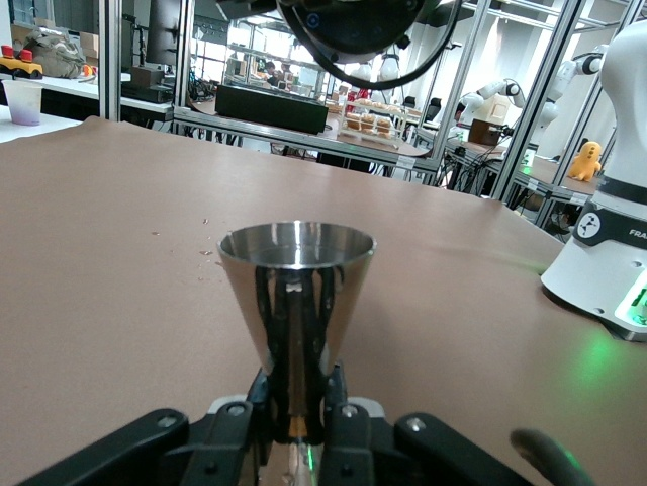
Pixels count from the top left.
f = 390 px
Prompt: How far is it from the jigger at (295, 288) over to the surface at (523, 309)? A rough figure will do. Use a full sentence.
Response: As the crow flies, the jigger at (295, 288) to the surface at (523, 309) is 53 centimeters.

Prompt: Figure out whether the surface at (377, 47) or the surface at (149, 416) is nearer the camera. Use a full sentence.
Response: Between the surface at (149, 416) and the surface at (377, 47), the lens is nearest to the surface at (149, 416).

